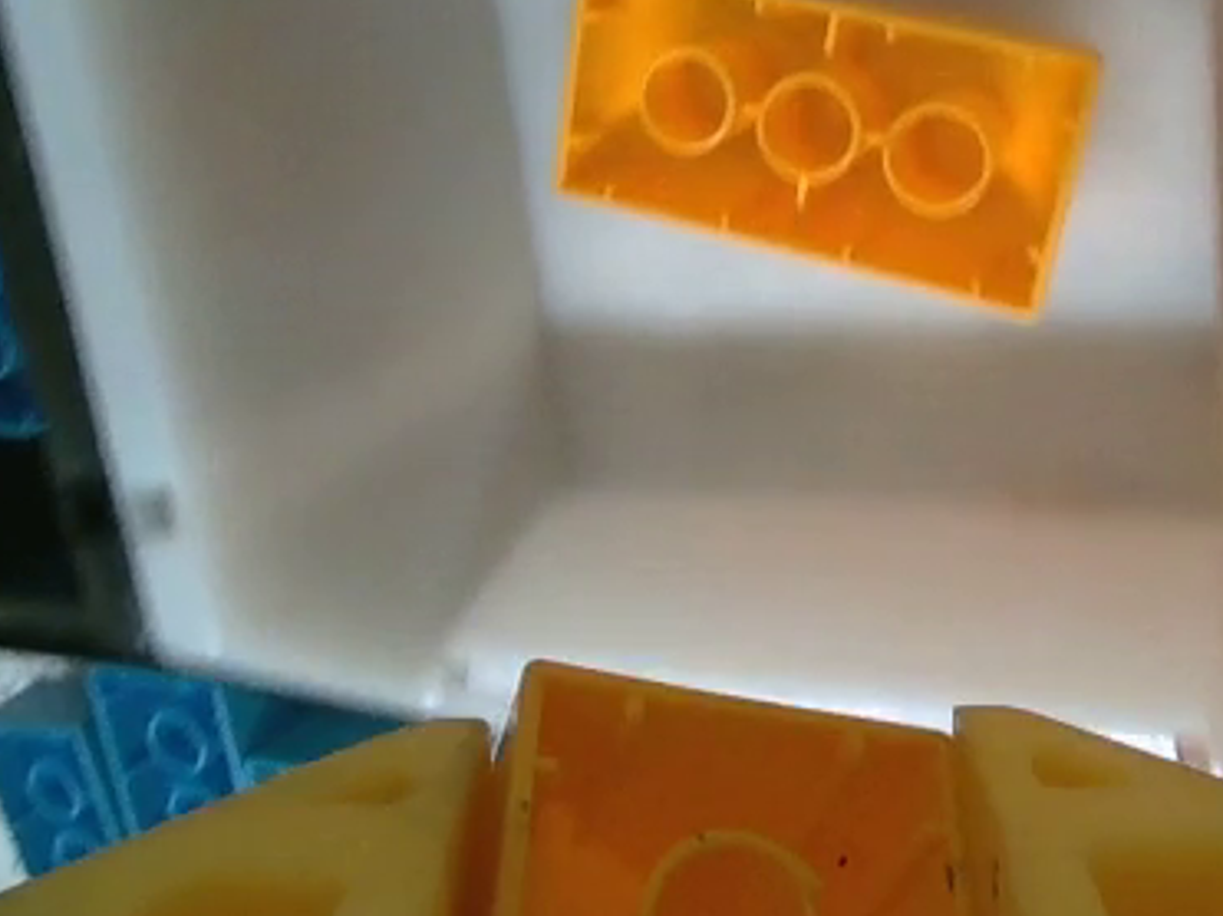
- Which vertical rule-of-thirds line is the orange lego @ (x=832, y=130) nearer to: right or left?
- right
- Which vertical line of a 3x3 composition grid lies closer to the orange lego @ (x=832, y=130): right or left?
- right
